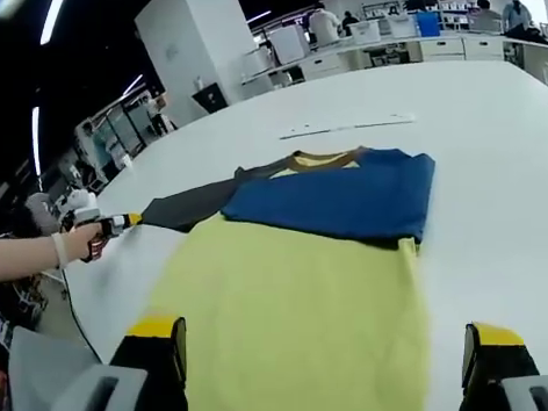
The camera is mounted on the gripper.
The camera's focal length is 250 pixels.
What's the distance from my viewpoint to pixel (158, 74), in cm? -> 284.7 cm
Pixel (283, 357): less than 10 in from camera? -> yes
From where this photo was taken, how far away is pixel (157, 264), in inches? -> 14.9 in
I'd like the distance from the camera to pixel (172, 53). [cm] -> 254.1 cm
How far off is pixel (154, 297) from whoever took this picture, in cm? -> 31.4 cm
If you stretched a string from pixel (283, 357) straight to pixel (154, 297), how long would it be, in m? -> 0.228 m
